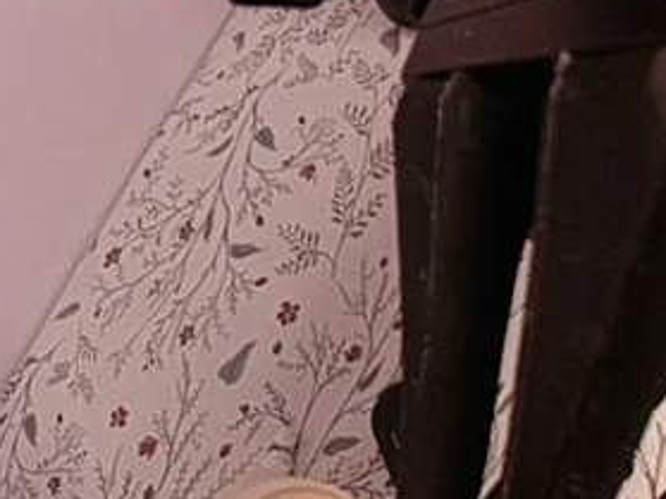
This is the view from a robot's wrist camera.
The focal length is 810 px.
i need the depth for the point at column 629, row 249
74 millimeters

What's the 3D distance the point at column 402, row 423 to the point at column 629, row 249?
53 millimeters

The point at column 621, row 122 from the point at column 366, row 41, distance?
538 millimeters

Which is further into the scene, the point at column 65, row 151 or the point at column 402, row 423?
the point at column 65, row 151

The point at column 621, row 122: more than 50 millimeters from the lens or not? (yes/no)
yes

